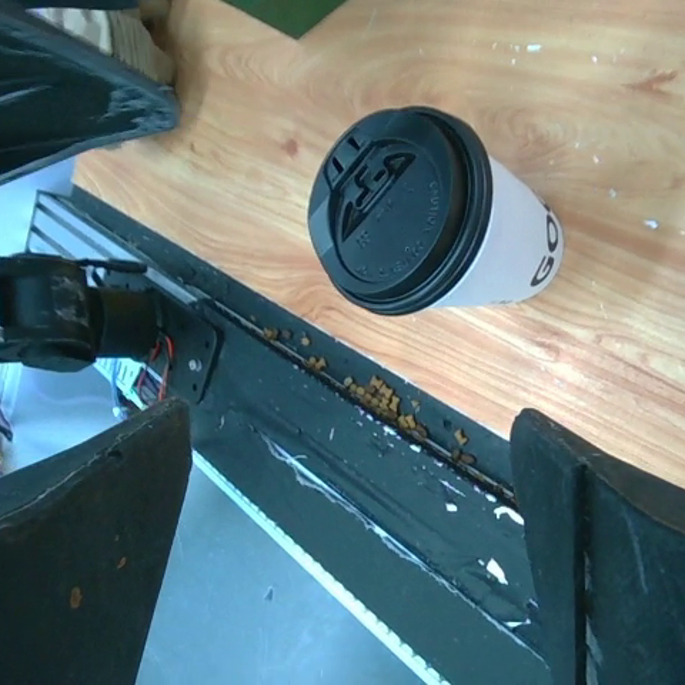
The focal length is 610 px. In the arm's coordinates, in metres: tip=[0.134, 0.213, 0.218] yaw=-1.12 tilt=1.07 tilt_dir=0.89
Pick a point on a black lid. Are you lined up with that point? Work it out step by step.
Black lid: at (403, 189)
Going straight down, the gripper lands at: (615, 386)
Offset right in the picture ≈ -0.047 m
Offset up in the picture ≈ 0.083 m
Picture right, in the arm's axes = (cos(yaw), sin(yaw)) = (cos(-1.12), sin(-1.12)) = (0.436, -0.900)
Picture up, in the arm's axes = (-sin(yaw), cos(yaw)) = (0.900, 0.436)
Move = offset right * picture right + offset up * picture up = -0.047 * (0.436, -0.900) + 0.083 * (0.900, 0.436) = (0.054, 0.078) m
Goal = tip + move = (0.134, 0.213) + (0.054, 0.078) = (0.188, 0.291) m
Distance to move = sqrt(0.054^2 + 0.078^2) = 0.095 m
Lined up (within 0.02 m)? 0.095 >= 0.02, so no
